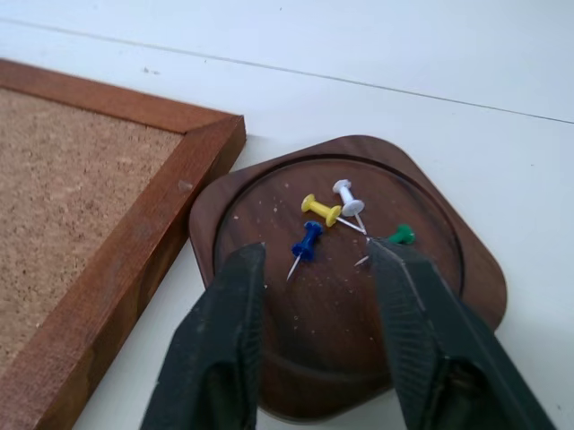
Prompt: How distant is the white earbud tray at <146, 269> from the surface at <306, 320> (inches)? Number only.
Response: no white earbud tray visible

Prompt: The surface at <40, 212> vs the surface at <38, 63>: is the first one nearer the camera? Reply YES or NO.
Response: YES

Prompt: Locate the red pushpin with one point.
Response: not in view

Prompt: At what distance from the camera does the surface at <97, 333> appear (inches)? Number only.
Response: 3.9

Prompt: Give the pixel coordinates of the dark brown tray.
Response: <340, 358>

